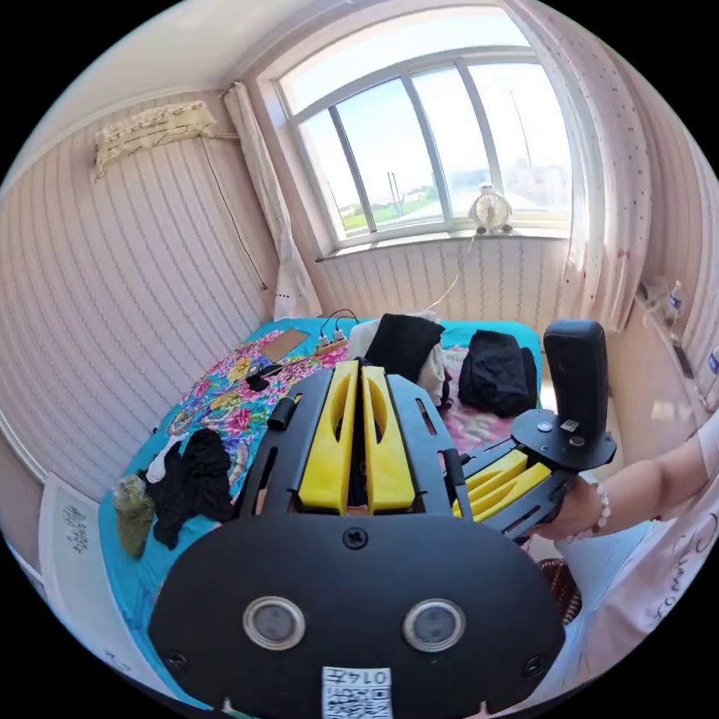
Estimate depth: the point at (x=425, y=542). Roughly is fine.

4 centimetres

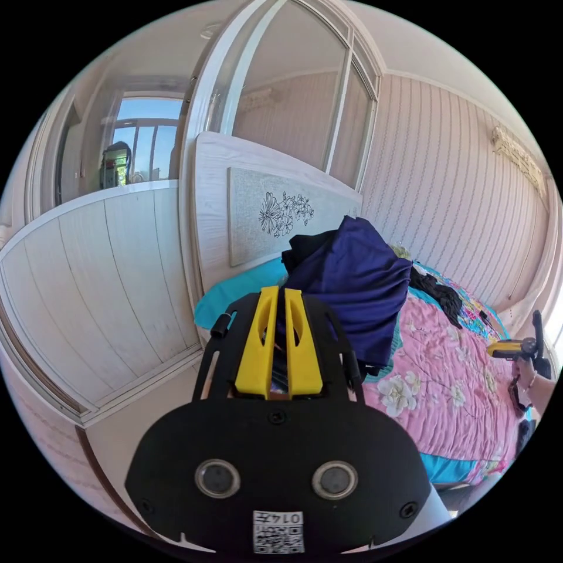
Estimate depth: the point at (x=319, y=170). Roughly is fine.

88 centimetres

